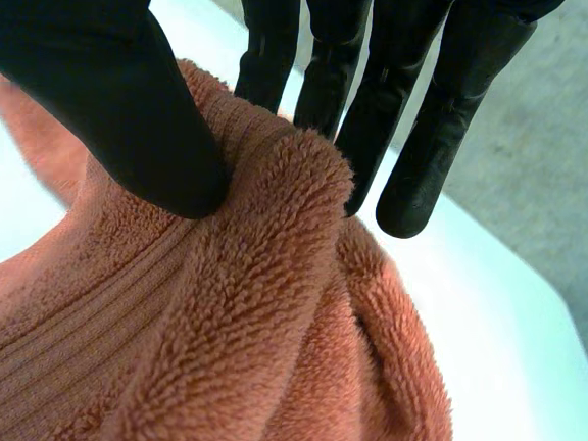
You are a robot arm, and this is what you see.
> I want to know how far the spot at (477, 410) is from the camera. Reply in plain English.
The camera depth at the spot at (477, 410) is 29.4 centimetres.
> From the camera, how far is the spot at (380, 121)? Reply in plain English.
The distance from the camera to the spot at (380, 121) is 13.1 centimetres.
> Do you think the spot at (180, 32) or the spot at (14, 228) is closer to the camera? Reply in plain English.
Depth-wise, of the spot at (180, 32) and the spot at (14, 228), the nearer is the spot at (14, 228).
> Can you see whether the spot at (561, 339) or the spot at (366, 151) is farther from the camera? Reply in plain English.
Seen from the camera, of the spot at (561, 339) and the spot at (366, 151) the further one is the spot at (561, 339).
> Need depth of the spot at (470, 402) from the camera. Reply in plain English.
The camera depth at the spot at (470, 402) is 29.7 centimetres.
> distance the spot at (477, 410) and the spot at (180, 32)
Reply in plain English.
The Euclidean distance from the spot at (477, 410) to the spot at (180, 32) measures 52.7 centimetres.
